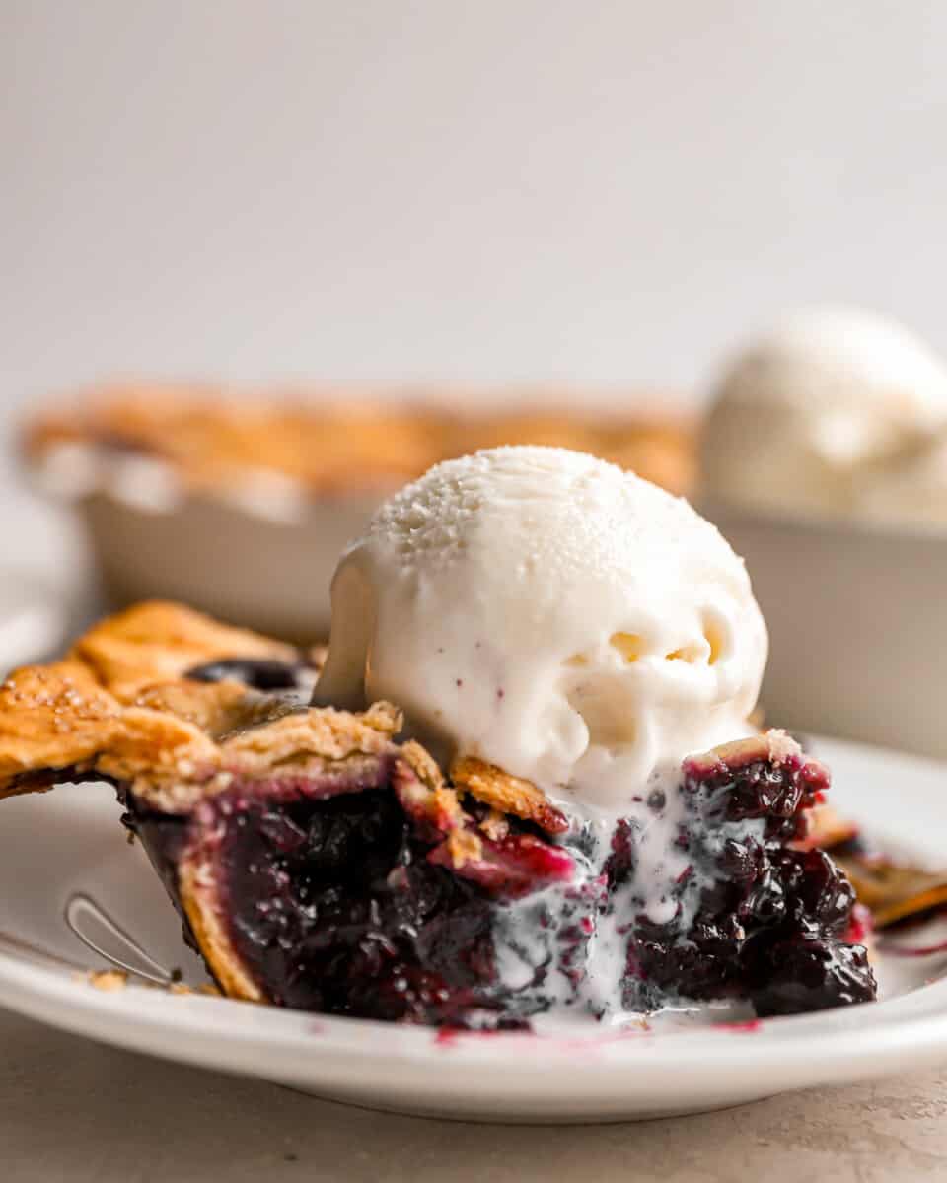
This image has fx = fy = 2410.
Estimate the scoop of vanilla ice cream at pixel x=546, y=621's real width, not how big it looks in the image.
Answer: 6.7 cm
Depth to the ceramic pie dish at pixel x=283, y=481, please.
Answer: 62.5 cm
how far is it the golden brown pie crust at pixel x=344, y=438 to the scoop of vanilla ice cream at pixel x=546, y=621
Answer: 35.2 cm
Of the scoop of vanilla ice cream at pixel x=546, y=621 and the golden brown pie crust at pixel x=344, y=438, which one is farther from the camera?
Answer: The golden brown pie crust
